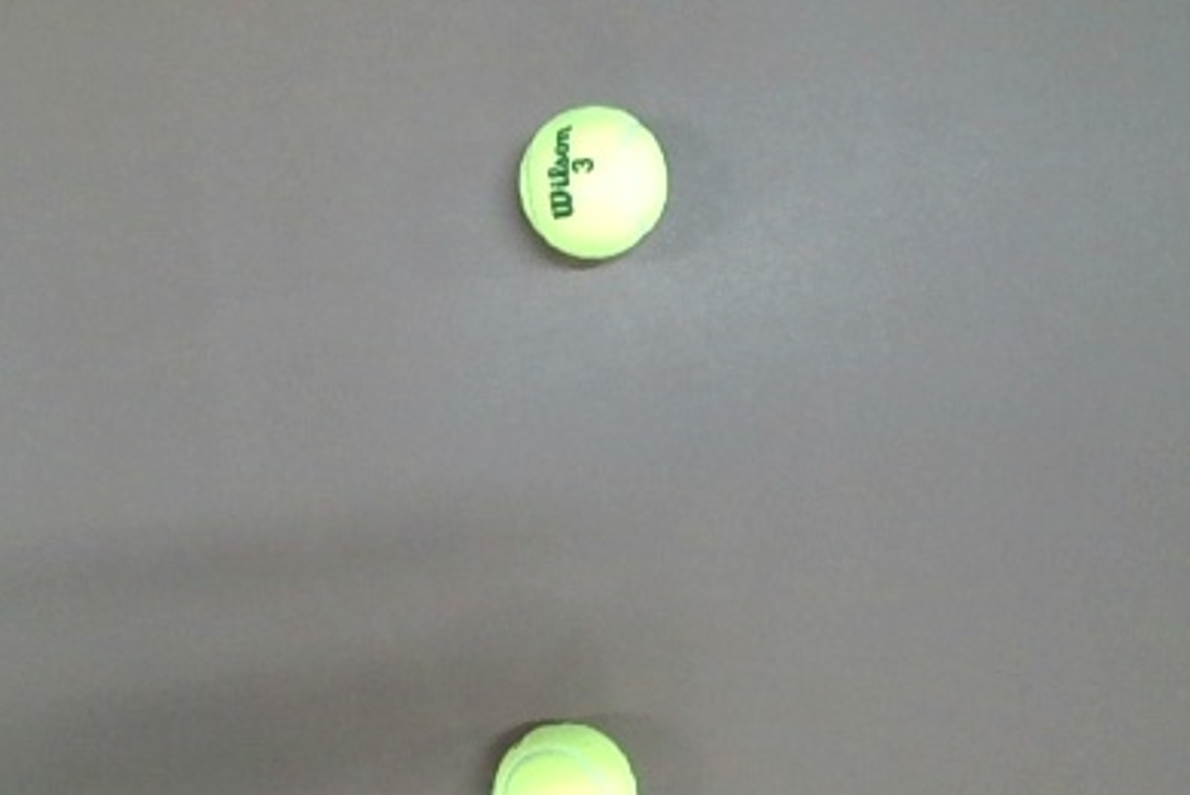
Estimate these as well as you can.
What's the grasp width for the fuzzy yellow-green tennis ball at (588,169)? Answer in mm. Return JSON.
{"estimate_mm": 65}
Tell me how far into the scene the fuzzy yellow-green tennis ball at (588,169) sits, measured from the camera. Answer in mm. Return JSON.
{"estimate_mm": 518}
